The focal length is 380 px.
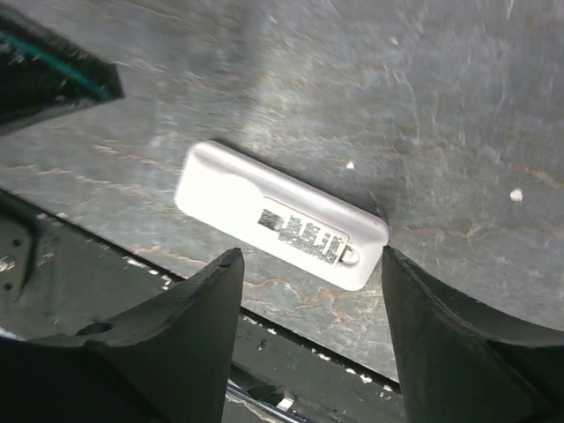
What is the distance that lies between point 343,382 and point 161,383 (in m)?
0.23

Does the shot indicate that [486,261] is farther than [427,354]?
Yes

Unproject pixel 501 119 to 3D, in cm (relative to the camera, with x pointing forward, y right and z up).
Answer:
(20.2, 12.3, 5.1)

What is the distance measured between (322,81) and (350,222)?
8.4 centimetres

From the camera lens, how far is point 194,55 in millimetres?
237

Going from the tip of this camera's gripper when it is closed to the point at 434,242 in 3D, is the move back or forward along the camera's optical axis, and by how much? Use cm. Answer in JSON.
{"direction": "forward", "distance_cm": 8.0}

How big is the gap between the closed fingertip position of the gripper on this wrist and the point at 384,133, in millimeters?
107

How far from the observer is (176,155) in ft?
0.84

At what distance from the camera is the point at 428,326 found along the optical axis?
8.4cm

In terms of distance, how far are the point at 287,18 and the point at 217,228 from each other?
0.14 metres

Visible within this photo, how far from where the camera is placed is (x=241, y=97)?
23.6 centimetres

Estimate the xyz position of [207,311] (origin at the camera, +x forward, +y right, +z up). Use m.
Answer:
(0.101, -0.019, -0.026)

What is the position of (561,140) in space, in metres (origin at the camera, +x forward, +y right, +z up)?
(0.196, 0.155, 0.039)

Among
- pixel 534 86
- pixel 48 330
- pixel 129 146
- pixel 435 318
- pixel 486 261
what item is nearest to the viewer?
pixel 435 318

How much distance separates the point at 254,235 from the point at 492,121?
0.501ft

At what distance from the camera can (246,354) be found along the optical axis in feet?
0.93

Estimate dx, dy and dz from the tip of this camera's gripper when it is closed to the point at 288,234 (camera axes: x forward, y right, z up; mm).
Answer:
(76, -8, 4)

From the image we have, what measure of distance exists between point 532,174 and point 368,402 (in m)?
0.19

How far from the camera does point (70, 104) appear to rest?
0.14 m

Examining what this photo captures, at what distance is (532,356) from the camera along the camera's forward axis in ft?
0.14

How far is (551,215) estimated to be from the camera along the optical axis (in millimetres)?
207

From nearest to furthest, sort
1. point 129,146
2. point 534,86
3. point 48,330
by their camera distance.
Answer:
1. point 534,86
2. point 129,146
3. point 48,330

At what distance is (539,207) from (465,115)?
7.0cm

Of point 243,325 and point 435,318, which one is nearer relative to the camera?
point 435,318

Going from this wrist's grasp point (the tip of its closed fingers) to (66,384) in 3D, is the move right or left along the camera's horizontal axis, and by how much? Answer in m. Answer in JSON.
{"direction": "left", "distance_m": 0.040}

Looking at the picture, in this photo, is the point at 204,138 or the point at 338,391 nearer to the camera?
the point at 204,138

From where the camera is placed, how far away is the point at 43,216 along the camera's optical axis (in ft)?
0.97
